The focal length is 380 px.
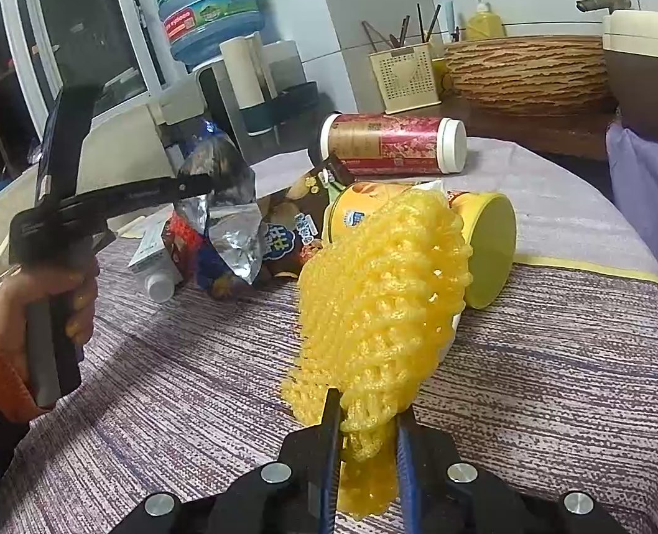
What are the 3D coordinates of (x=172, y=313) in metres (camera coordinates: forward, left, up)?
(0.338, 0.148, -0.041)

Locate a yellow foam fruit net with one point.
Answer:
(385, 286)

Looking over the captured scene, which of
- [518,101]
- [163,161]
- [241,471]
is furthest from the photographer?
[163,161]

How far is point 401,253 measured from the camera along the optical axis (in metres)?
0.095

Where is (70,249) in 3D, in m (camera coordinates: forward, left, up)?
(0.213, 0.173, 0.016)

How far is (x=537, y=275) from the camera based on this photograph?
0.233 m

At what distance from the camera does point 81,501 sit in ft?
0.580

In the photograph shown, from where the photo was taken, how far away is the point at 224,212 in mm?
291

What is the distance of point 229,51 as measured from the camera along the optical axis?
720mm

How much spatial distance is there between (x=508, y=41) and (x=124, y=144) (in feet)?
3.320

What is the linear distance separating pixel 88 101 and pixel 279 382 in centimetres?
22.6

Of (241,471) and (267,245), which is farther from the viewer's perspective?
(267,245)

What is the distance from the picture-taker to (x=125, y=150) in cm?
98.8

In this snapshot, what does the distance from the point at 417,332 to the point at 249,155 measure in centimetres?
87.1

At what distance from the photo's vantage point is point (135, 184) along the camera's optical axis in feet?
0.731

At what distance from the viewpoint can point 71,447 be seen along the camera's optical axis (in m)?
0.223

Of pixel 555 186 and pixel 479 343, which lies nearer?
pixel 479 343

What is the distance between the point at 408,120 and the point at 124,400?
395mm
